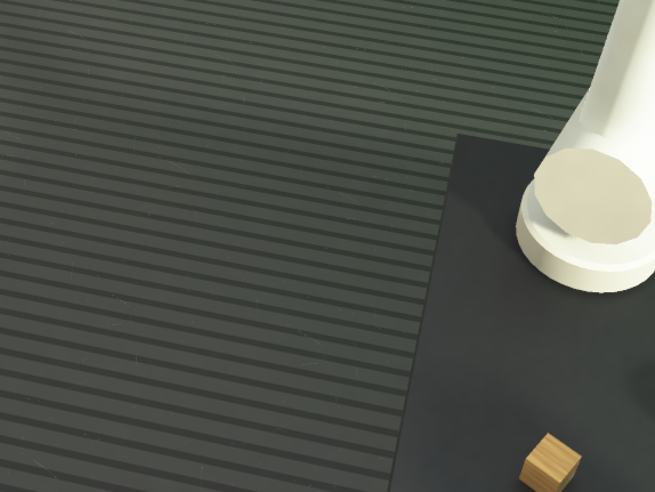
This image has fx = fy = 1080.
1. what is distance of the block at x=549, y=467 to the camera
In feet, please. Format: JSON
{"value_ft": 2.5}
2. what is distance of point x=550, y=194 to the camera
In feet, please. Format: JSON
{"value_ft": 2.8}
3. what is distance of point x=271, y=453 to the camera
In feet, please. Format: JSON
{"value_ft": 5.4}
